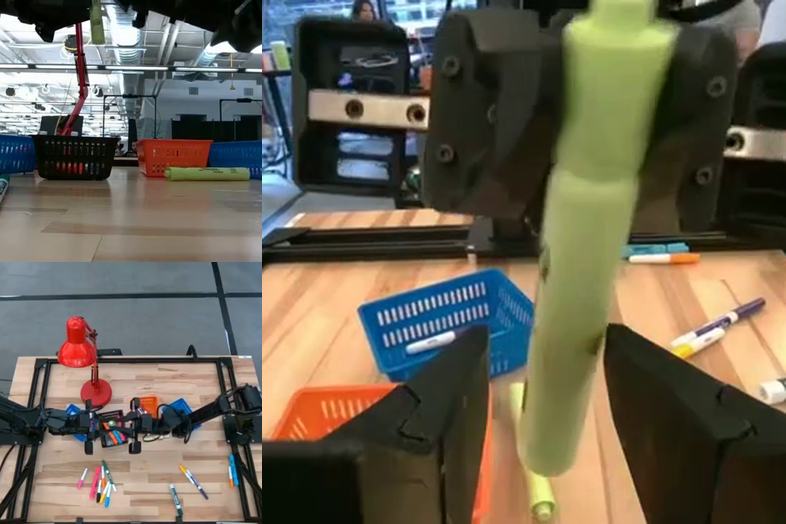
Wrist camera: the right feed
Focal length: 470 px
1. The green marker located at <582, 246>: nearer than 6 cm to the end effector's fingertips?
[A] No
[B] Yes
B
